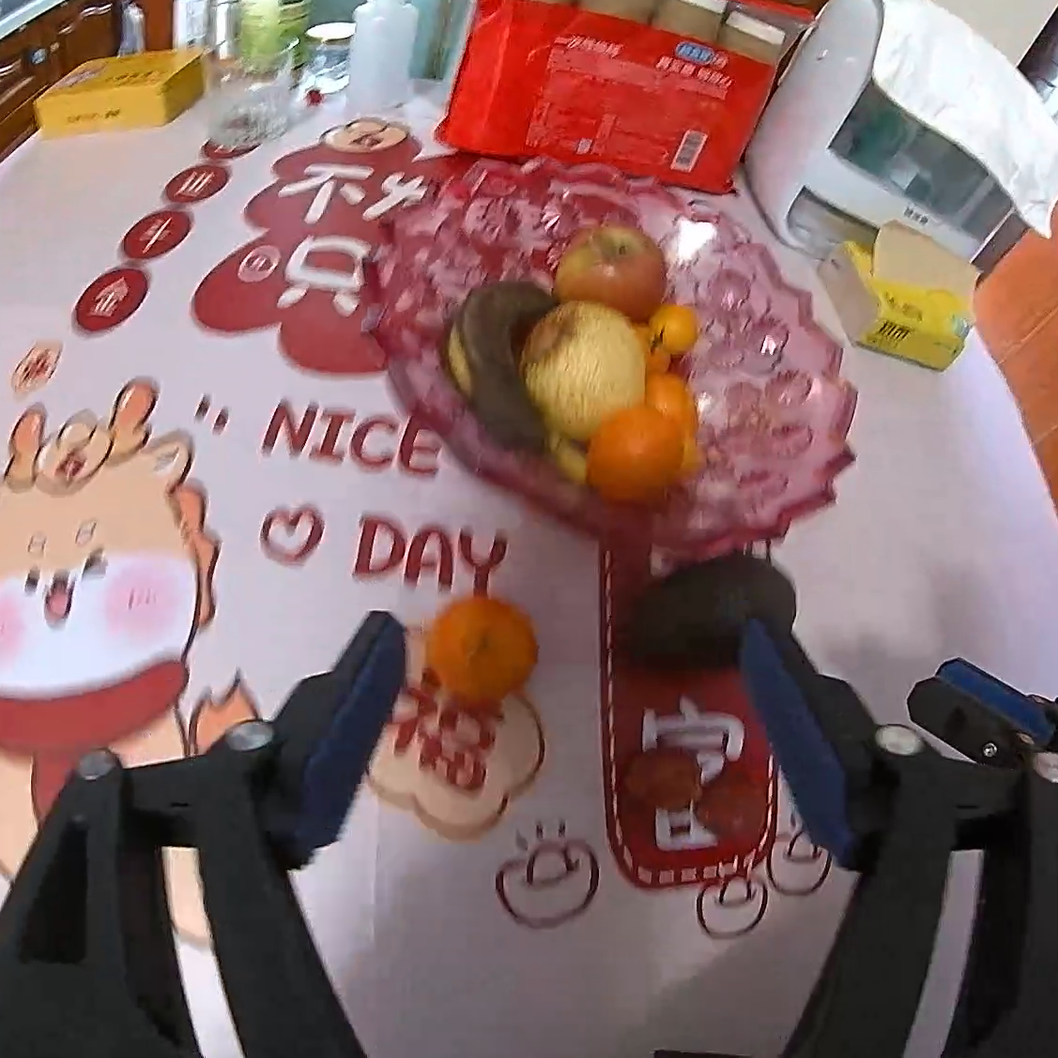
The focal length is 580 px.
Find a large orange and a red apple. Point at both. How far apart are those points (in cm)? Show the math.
Large orange: pixel (479, 640), depth ≈ 21.1 cm
Red apple: pixel (615, 268), depth ≈ 31.2 cm
Offset across the image ≈ 19.0 cm
Depth offset = 31.2 - 21.1 = 10.1 cm
Total distance = sqrt(offset across the image^2 + depth offset^2) = sqrt(19.0^2 + 10.1^2) = 21.5 cm
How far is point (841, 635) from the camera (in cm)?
30.3
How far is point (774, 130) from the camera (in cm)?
47.9
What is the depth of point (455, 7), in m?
0.461
